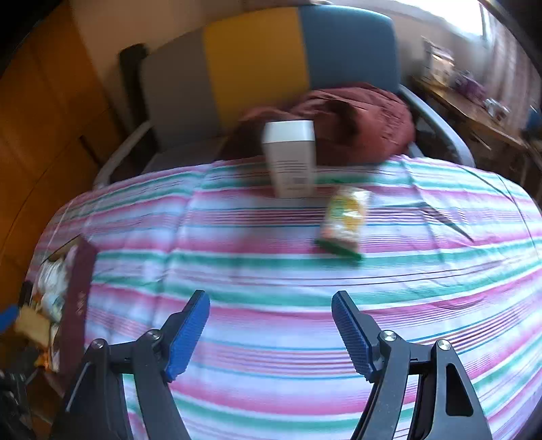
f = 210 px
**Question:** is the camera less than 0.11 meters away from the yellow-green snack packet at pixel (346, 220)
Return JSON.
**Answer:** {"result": false}

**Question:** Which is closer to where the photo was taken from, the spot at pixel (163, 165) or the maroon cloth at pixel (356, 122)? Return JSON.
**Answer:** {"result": "maroon cloth at pixel (356, 122)"}

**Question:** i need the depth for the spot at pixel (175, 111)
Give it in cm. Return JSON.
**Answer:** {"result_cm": 74.7}

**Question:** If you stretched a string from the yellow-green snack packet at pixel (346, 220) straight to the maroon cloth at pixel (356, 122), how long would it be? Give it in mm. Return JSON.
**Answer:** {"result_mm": 132}

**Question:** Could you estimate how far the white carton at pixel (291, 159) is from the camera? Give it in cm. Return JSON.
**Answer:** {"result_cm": 23.1}

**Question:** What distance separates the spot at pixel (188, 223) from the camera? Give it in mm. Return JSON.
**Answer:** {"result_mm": 294}

